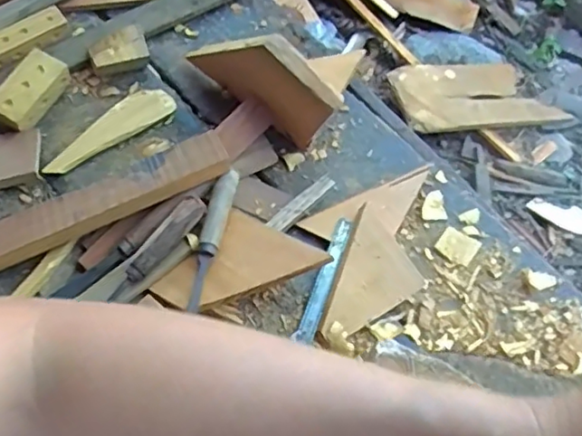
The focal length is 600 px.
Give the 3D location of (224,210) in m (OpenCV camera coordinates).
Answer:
(-0.082, -0.009, 0.732)

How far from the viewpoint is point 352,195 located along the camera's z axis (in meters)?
0.806

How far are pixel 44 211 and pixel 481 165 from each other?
1101mm

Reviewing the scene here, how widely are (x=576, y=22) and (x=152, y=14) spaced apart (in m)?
1.271

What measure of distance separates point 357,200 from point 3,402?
0.608 meters

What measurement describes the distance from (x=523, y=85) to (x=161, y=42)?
42.27 inches

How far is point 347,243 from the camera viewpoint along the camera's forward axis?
75.5 centimetres

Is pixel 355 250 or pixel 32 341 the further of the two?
pixel 355 250

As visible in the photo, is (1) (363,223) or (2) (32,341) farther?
(1) (363,223)

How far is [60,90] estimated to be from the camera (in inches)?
31.59

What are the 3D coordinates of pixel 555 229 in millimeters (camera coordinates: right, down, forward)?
(617, 26, 1413)

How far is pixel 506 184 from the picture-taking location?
1.482 meters

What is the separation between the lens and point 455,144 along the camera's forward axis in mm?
1504

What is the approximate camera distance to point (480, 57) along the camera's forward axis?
1.629m

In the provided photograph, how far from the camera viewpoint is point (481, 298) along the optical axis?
0.763 metres

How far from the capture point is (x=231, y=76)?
0.795 m

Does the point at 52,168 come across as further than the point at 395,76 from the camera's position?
No

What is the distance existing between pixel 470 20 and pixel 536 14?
0.687 ft

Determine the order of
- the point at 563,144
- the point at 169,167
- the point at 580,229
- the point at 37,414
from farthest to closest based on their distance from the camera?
the point at 563,144 > the point at 580,229 > the point at 169,167 > the point at 37,414

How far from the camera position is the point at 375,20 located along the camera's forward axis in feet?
5.235

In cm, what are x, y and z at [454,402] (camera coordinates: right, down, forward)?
(6.8, 7.7, 25.1)

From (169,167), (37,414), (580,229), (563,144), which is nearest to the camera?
(37,414)

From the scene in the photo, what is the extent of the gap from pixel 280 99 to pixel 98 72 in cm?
26.1
